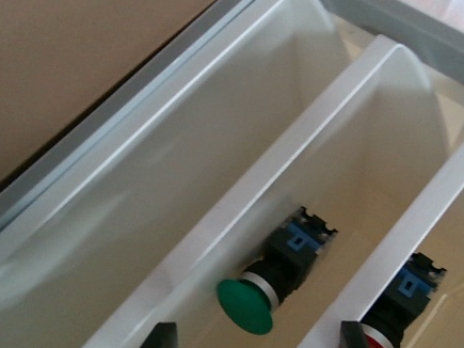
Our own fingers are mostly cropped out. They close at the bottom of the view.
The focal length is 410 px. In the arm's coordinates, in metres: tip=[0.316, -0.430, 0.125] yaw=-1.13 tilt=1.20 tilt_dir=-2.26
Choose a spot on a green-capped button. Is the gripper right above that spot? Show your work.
Green-capped button: at (257, 294)
Spot straight below the gripper: (106, 192)
Error right in the image ≈ 0.019 m
Error up in the image ≈ -0.054 m
Image right, in the arm's axes = (cos(yaw), sin(yaw)) = (cos(-1.13), sin(-1.13)) = (0.427, -0.904)
Image up, in the arm's axes = (-sin(yaw), cos(yaw)) = (0.904, 0.427)
Move = error right × image right + error up × image up = 0.019 × (0.427, -0.904) + (-0.054) × (0.904, 0.427) = (-0.041, -0.040) m
Goal = tip + move = (0.316, -0.430) + (-0.041, -0.040) = (0.275, -0.470) m
Distance to move = √((-0.041)² + (-0.040)²) = 0.057 m
Lined up (within 0.02 m)? 0.057 ≥ 0.02, so no
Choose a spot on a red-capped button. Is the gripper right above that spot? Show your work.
Red-capped button: at (400, 305)
Spot straight below the gripper: (106, 192)
Error right in the image ≈ 0.063 m
Error up in the image ≈ -0.046 m
Image right, in the arm's axes = (cos(yaw), sin(yaw)) = (cos(-1.13), sin(-1.13)) = (0.427, -0.904)
Image up, in the arm's axes = (-sin(yaw), cos(yaw)) = (0.904, 0.427)
Move = error right × image right + error up × image up = 0.063 × (0.427, -0.904) + (-0.046) × (0.904, 0.427) = (-0.015, -0.077) m
Goal = tip + move = (0.316, -0.430) + (-0.015, -0.077) = (0.301, -0.507) m
Distance to move = √((-0.015)² + (-0.077)²) = 0.078 m
Lined up (within 0.02 m)? 0.078 ≥ 0.02, so no
